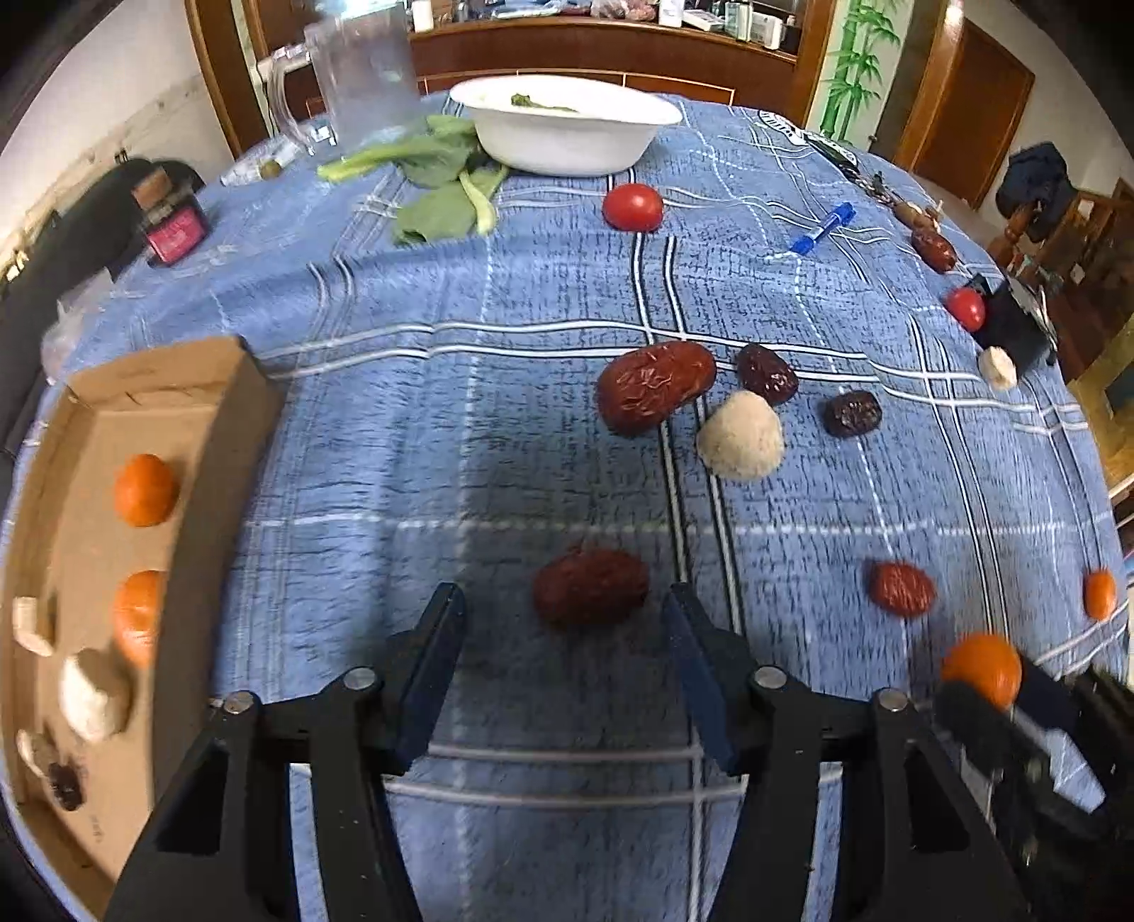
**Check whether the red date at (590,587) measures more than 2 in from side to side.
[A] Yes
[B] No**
B

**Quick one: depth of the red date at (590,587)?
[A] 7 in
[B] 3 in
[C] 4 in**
C

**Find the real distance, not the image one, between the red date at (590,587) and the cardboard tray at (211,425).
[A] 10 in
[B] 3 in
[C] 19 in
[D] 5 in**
D

